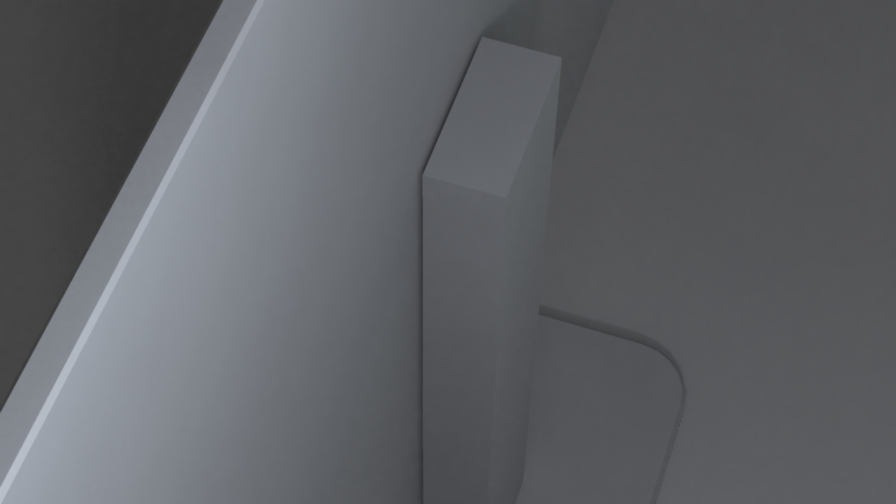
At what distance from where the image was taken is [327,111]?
430mm

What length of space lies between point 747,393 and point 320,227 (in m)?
0.415

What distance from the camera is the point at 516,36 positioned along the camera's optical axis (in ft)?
2.105

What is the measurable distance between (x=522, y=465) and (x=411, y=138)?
279 millimetres

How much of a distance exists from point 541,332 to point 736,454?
0.099 metres

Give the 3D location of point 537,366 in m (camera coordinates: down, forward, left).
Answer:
(0.049, 0.824, -0.039)

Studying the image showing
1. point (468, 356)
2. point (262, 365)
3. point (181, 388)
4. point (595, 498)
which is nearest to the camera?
point (181, 388)

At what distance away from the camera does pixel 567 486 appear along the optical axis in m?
0.791

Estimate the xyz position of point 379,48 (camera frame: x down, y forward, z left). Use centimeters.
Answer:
(-4.9, 46.0, 1.7)

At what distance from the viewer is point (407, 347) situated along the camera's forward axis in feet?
1.982

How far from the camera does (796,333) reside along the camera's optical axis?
0.846m

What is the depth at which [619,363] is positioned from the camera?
2.707ft

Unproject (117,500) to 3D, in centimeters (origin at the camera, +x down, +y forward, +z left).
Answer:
(4.7, 35.9, 6.2)

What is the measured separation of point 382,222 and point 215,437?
0.391ft

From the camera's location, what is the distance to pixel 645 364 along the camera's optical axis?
825 mm

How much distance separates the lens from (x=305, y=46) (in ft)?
1.305

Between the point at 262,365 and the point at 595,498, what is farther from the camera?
the point at 595,498

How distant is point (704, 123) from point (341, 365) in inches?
17.12

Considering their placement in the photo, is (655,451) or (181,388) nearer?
(181,388)

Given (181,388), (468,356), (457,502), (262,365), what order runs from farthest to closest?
(457,502), (468,356), (262,365), (181,388)

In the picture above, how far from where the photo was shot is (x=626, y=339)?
832mm

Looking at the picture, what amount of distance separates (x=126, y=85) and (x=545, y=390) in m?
0.264
